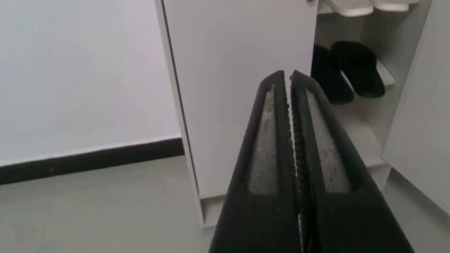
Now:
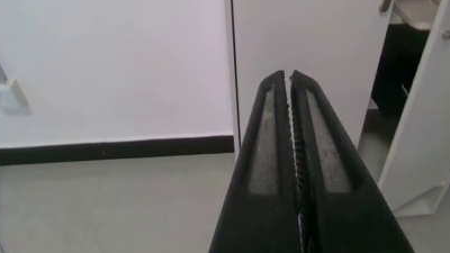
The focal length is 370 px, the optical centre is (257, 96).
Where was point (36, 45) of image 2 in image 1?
out of view
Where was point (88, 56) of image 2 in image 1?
[23, 70]
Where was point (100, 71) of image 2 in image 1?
[38, 84]
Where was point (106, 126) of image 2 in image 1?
[51, 141]
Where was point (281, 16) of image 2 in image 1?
[213, 13]
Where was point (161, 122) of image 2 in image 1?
[109, 131]
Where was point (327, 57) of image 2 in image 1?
[264, 50]
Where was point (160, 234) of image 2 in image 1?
[118, 245]
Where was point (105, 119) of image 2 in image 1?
[49, 134]
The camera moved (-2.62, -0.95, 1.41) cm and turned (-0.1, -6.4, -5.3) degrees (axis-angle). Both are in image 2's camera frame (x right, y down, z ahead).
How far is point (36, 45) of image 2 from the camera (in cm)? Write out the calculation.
Same point in image 1: out of view, so can't triangulate
Depth ≈ 79.3 cm
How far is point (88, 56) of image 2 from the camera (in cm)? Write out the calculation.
Same point in image 1: (23, 70)
Lens distortion: small
Without the rotation = (23, 70) rotated by (0.1, 6.4, 5.3) degrees = (80, 53)
Parallax in x = 80 - 88 = -8 px, too small to triangulate
Depth ≈ 82.2 cm
